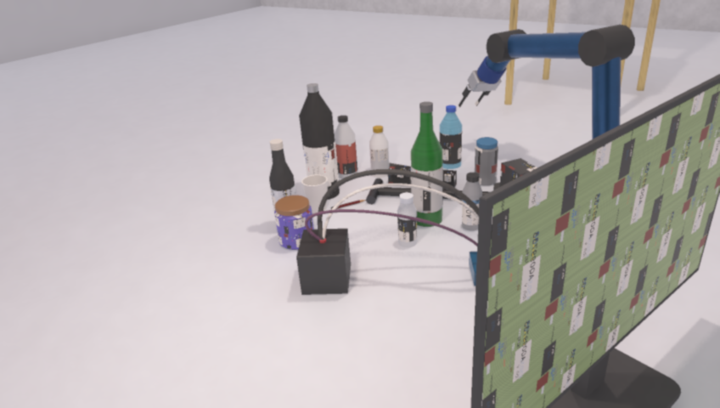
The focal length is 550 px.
Q1. how far away is the bottle at x=474, y=194 from the camera in this shot
(in m)
A1. 1.27 meters.

Q2. The surface at x=566, y=67 or the surface at x=205, y=131, farther from camera?
A2. The surface at x=566, y=67 sits farther back.

Q3. The bottle at x=474, y=194 to the surface at x=17, y=114, how far (m)?
A3. Roughly 2.16 meters in a straight line.

Q4. Are the camera and the surface at x=631, y=399 separated by more than 0.34 meters?
A4. Yes

Q5. How far off is the surface at x=296, y=247 from whoever took this picture (m)?
A5. I'd estimate 1.28 meters.

